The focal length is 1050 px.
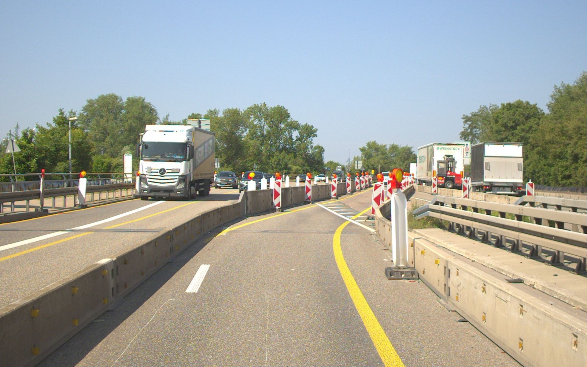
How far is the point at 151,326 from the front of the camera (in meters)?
10.2

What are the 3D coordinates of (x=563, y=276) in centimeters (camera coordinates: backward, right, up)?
(-1425, 369, -130)

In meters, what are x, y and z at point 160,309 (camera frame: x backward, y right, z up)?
(-11.37, -1.42, -1.40)

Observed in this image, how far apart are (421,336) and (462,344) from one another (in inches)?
21.3

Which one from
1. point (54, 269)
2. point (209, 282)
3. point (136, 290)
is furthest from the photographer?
point (54, 269)

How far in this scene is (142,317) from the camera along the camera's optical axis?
10.6 m

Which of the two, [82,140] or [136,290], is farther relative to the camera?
[82,140]

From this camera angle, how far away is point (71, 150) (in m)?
65.4

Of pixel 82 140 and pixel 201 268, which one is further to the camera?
pixel 82 140

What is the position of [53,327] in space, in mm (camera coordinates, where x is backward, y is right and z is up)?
(-8301, -1888, -1159)

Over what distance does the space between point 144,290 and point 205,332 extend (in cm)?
341

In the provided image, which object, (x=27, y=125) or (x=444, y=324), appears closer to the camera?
(x=444, y=324)

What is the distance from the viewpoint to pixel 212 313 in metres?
11.0

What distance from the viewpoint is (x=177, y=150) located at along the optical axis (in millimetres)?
55914

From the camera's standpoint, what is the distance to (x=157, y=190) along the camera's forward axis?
53.7 meters

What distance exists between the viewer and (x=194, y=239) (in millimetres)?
19620

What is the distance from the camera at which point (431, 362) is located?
330 inches

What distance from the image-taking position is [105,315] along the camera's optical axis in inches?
412

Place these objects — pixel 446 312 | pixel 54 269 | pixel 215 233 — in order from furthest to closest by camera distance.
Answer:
pixel 215 233 → pixel 54 269 → pixel 446 312

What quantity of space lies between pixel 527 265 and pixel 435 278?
289 cm

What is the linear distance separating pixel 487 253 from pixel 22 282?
26.9 feet

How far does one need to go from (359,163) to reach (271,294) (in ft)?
206

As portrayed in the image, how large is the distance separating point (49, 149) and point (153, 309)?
49.2m
